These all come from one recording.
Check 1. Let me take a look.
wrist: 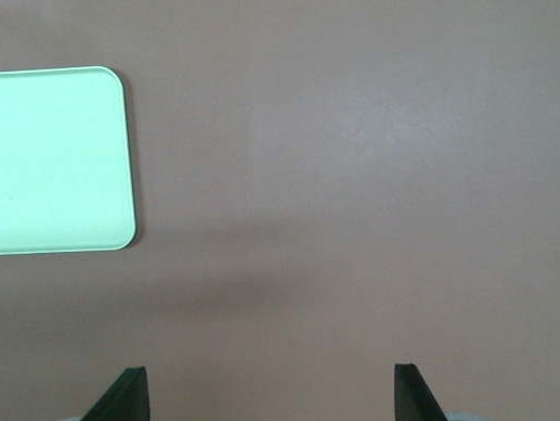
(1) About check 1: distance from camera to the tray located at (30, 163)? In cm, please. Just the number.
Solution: 63.4
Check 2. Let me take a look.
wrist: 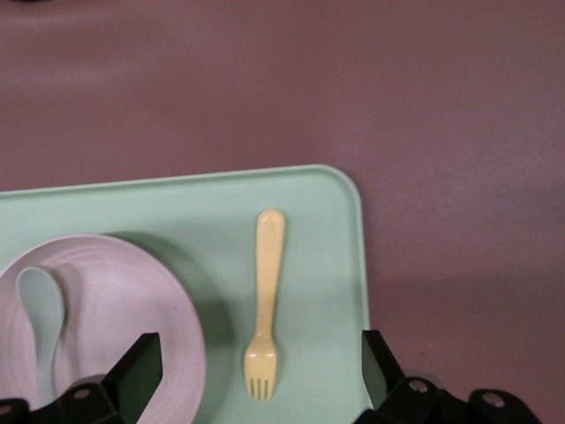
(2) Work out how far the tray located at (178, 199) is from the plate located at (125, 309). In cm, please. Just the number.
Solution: 10.4
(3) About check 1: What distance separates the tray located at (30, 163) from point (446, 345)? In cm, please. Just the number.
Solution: 67.7
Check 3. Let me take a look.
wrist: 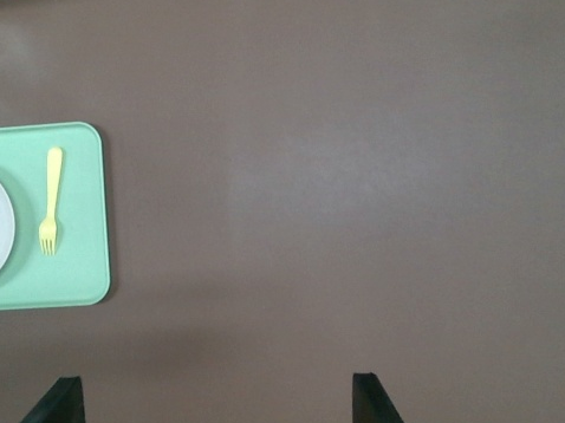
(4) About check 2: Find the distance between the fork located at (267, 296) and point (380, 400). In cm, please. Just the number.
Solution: 17.1
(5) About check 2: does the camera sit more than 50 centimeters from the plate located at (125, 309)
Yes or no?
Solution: no
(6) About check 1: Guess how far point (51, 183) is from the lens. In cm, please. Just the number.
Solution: 63.7
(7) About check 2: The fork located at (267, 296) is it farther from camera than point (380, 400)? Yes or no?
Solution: yes
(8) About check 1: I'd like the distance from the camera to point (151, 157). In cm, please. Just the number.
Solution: 62.5
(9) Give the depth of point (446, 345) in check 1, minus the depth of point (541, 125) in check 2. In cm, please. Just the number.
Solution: 34.8
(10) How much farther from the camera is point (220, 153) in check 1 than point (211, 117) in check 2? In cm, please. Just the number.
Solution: 32.4
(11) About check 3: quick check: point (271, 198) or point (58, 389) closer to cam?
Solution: point (58, 389)
